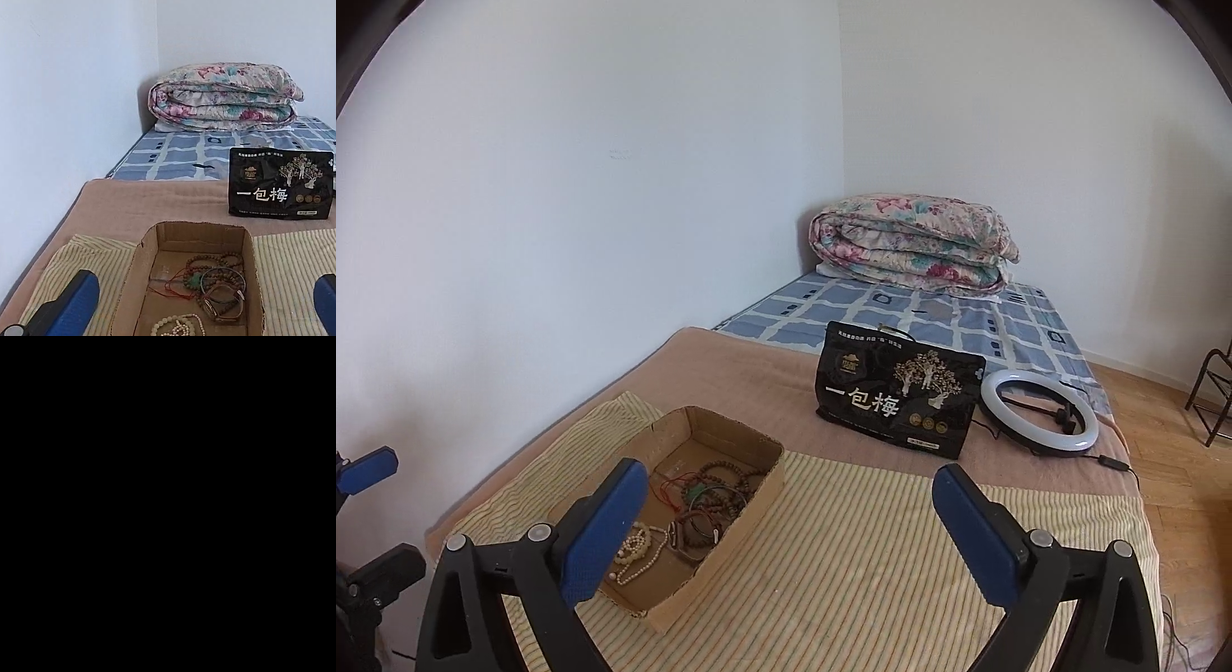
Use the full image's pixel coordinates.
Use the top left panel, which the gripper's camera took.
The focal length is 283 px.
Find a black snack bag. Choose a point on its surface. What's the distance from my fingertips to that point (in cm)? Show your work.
Where the fingertips would meet: at (202, 270), depth: about 13.1 cm
Black snack bag: at (280, 190), depth: about 60.0 cm
Forward = object depth - fingertip depth = 60.0 - 13.1 = 46.9 cm
Right of the fingertips: about 17.1 cm
Down from the fingertips: about -4.9 cm
Straight-line distance = sqrt(forward^2 + right^2 + down^2) = sqrt(46.9^2 + 17.1^2 + (-4.9)^2) = 50.2 cm
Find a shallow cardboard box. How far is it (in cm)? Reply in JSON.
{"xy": [134, 311], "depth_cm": 36.3}
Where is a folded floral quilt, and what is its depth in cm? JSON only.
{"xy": [225, 99], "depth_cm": 127.8}
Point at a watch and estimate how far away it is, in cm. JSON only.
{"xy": [223, 304], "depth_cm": 39.5}
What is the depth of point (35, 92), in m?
0.479
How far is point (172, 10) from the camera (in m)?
1.468
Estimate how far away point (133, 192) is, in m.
0.727
